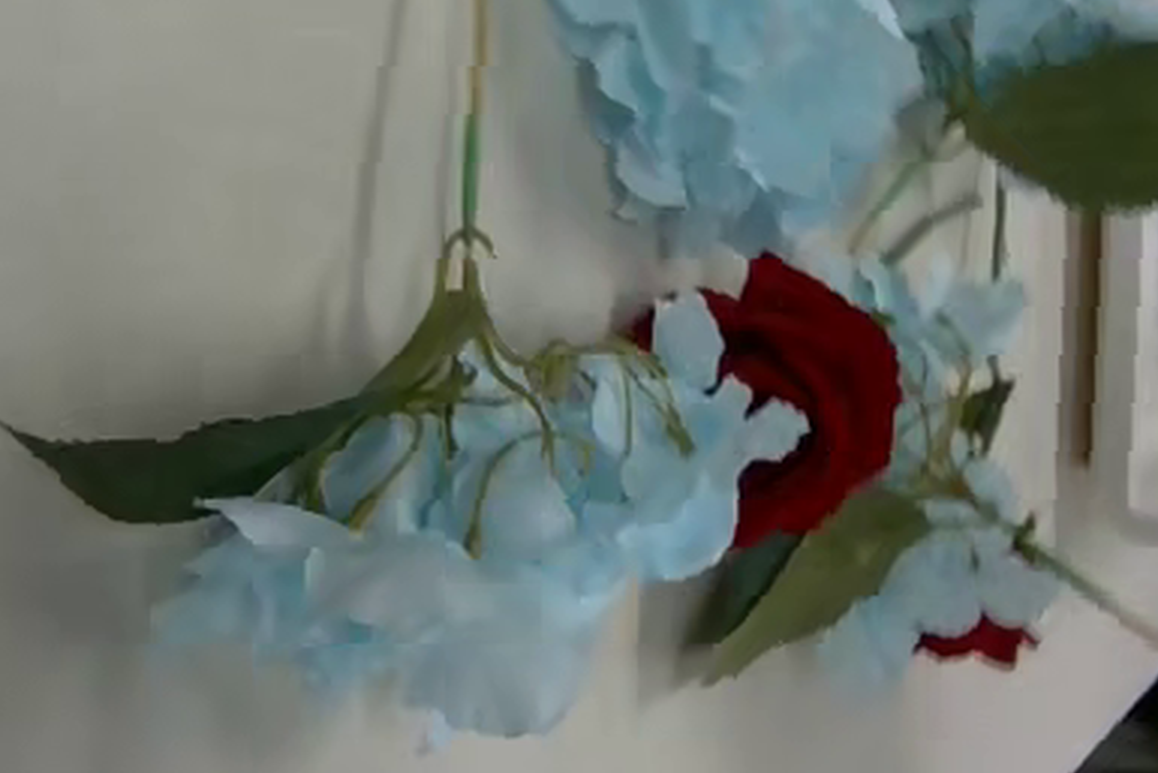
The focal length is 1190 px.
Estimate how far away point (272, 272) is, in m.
0.288
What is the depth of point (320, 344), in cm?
30.0
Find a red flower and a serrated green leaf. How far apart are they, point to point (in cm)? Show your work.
Red flower: at (843, 368), depth ≈ 36.6 cm
Serrated green leaf: at (1114, 127), depth ≈ 47.5 cm
Gap across the image ≈ 16.0 cm
Depth gap = 47.5 - 36.6 = 10.9 cm
Total distance = √(gap across the image² + depth gap²) = √(16.0² + 10.9²) = 19.4 cm
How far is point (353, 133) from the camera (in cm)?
30.4
